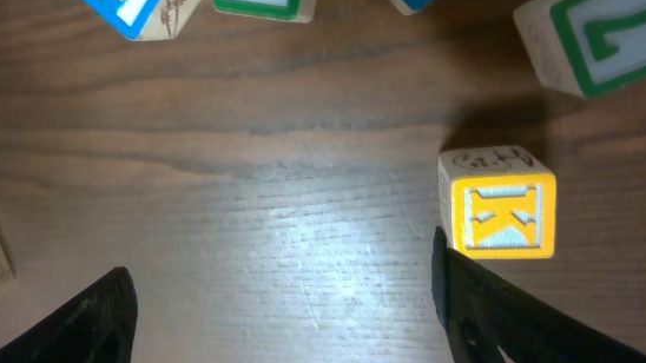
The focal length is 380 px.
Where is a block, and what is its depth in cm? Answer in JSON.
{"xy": [496, 186], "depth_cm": 12.2}
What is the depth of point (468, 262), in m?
0.081
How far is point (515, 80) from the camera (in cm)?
13.9
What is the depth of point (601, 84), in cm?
10.7
